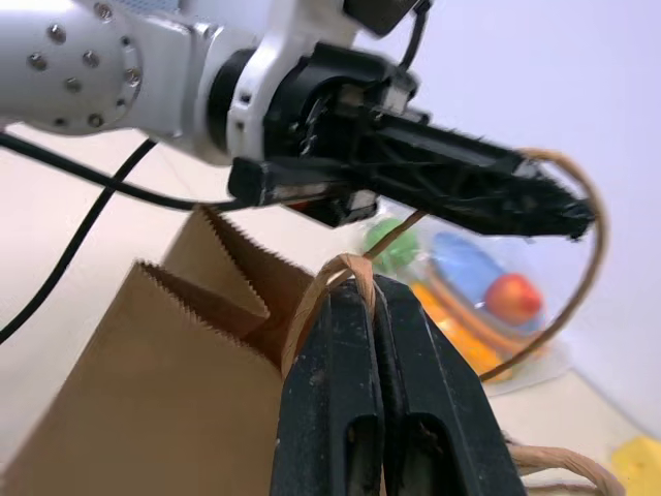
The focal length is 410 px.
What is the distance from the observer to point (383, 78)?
5.45 inches

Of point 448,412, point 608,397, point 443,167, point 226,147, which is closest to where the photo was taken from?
point 448,412

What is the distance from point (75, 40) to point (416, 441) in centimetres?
15.8

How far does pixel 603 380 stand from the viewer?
1.802 feet

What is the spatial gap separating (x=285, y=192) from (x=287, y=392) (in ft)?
0.235

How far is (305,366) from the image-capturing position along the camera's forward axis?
2.68 inches

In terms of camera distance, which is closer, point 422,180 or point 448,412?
point 448,412

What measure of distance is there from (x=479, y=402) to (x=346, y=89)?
0.383 feet

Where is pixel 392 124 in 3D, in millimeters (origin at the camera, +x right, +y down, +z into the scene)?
(22, -41, 134)

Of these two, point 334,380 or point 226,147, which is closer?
point 334,380

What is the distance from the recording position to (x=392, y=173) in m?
0.135

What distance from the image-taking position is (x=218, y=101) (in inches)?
6.36

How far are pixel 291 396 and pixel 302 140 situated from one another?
0.105m

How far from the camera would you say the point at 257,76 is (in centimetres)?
14.8

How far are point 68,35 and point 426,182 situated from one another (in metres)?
0.127

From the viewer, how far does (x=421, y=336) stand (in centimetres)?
7.0

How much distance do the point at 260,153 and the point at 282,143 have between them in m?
0.012

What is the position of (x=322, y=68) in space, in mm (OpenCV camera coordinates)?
(-1, -64, 144)

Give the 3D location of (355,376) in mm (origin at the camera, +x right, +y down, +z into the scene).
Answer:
(5, 20, 62)

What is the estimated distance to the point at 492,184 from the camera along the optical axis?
0.378ft

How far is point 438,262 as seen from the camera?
54.9 centimetres

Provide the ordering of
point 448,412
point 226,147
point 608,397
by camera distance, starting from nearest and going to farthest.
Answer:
point 448,412 < point 226,147 < point 608,397
